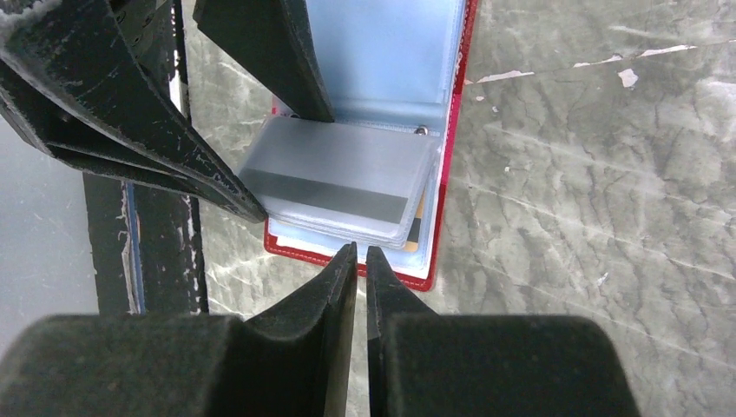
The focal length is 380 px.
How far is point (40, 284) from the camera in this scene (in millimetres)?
351

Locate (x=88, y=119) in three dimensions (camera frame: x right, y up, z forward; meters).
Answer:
(-0.067, 0.021, 0.088)

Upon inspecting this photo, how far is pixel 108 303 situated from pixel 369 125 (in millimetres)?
272

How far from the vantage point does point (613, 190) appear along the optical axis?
6.36 inches

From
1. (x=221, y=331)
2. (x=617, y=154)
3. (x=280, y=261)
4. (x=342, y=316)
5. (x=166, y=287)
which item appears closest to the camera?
(x=221, y=331)

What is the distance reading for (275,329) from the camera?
0.227 ft

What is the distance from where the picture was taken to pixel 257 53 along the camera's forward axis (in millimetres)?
166

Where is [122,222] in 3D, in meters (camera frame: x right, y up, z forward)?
(-0.196, -0.013, 0.290)

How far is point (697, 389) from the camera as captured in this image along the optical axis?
0.155m

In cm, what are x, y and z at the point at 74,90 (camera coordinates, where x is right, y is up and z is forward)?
(-6.4, 2.5, 8.0)

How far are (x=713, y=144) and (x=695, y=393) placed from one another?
10.2cm

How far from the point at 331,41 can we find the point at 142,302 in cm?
24.8

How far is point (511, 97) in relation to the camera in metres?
0.175

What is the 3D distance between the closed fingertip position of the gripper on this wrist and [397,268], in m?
0.045

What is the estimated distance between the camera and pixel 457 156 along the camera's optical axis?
0.187 m

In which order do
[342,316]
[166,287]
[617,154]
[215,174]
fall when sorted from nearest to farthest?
[342,316] < [215,174] < [617,154] < [166,287]

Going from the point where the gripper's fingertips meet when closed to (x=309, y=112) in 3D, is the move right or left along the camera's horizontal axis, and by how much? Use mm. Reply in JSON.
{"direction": "left", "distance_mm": 27}

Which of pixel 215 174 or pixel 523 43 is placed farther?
pixel 523 43

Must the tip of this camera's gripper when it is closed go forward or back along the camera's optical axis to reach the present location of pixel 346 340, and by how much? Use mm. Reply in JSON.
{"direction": "back", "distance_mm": 52}

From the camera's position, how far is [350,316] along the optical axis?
111mm

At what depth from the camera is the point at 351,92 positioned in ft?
0.632

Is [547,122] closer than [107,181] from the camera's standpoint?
Yes

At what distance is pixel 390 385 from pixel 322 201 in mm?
135

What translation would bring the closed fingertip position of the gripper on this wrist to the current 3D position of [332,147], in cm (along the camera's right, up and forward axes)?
(-1.4, 4.7, 2.9)

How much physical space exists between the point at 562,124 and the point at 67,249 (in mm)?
396

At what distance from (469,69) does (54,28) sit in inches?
6.20

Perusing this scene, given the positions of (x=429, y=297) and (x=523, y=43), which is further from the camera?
(x=429, y=297)
